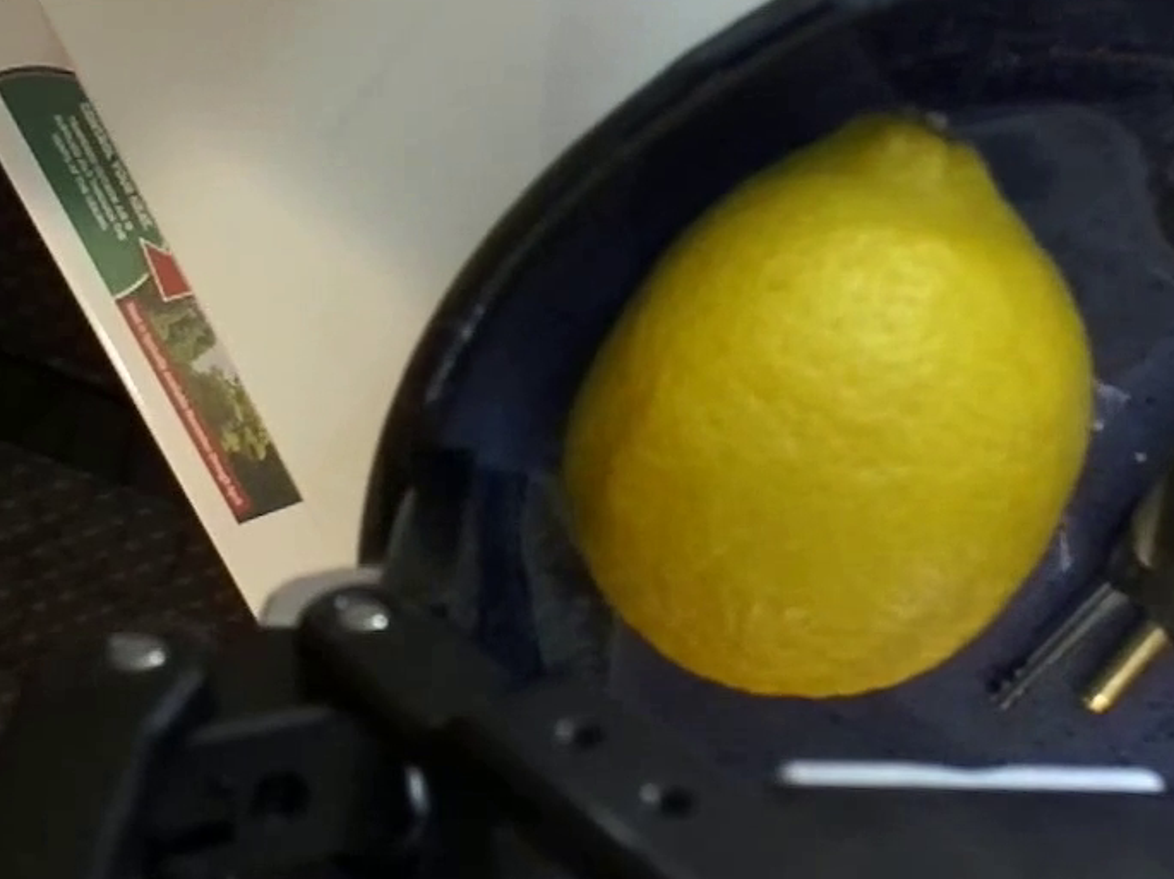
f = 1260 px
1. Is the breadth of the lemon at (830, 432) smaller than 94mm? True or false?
True.
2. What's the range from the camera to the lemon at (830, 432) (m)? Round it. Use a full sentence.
Seen from the camera, the lemon at (830, 432) lies at a depth of 0.13m.
